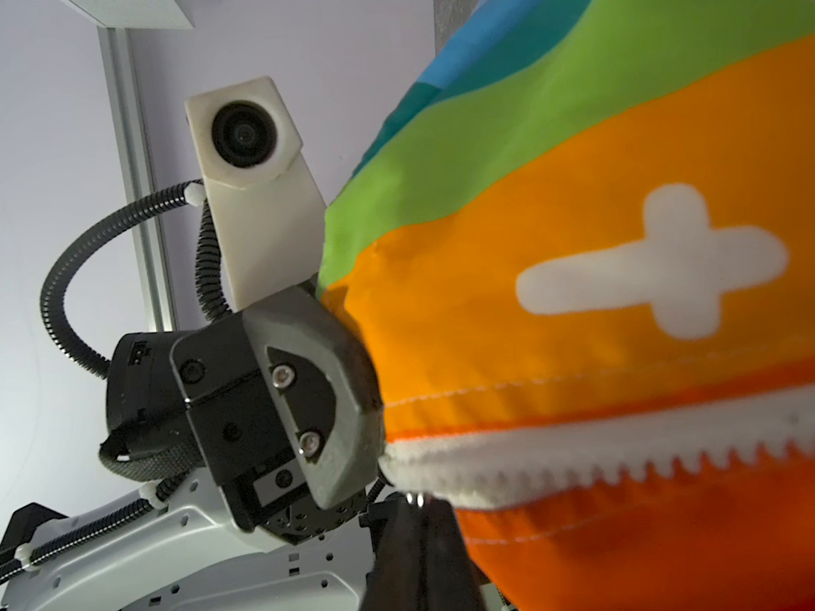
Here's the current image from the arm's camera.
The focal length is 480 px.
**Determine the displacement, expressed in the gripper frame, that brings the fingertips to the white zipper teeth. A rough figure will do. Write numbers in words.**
Right one centimetre, then up two centimetres, then back zero centimetres

